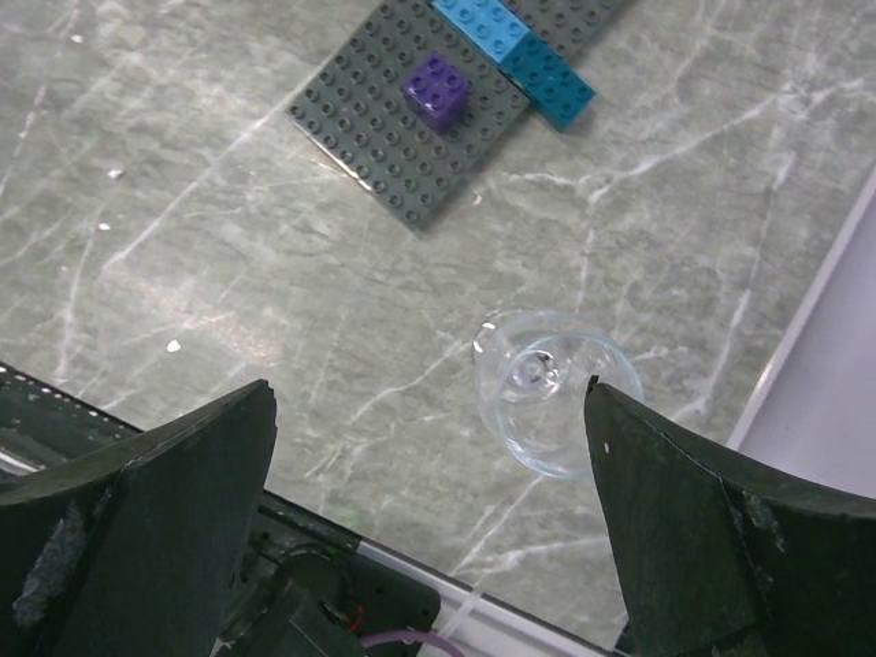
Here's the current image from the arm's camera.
(1) Left/right offset of the baseplate at (353, 112) with respect to the end effector?
Solution: Left by 6.6 centimeters
(2) I need the distance between the fingertips and the purple brick.
Solution: 26.0 centimeters
(3) how much further forward from the fingertips to the baseplate at (353, 112)
Solution: 28.6 centimeters
